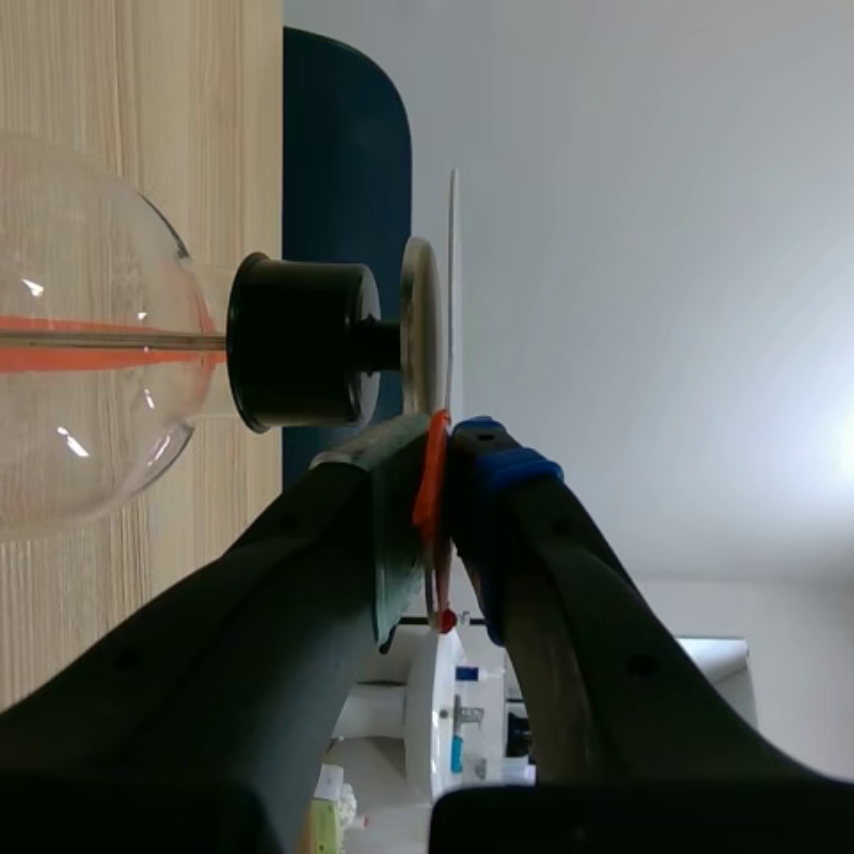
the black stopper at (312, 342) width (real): 34 mm
